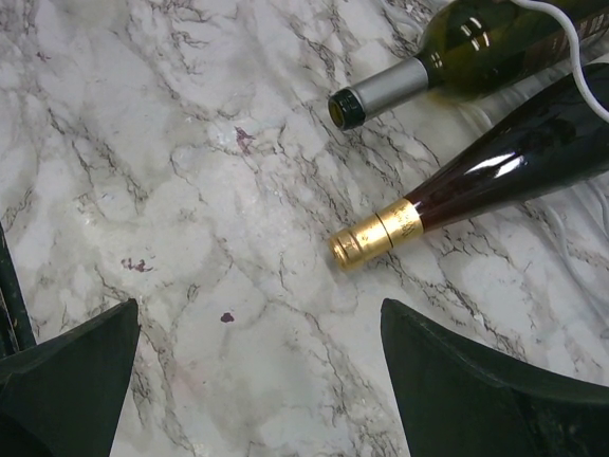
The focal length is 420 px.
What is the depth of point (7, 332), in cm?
31.6
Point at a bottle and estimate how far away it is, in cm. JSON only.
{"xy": [480, 44], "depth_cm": 28.5}
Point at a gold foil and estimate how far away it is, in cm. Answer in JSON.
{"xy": [395, 224], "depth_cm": 28.4}
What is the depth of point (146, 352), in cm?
30.6
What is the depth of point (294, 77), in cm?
35.9
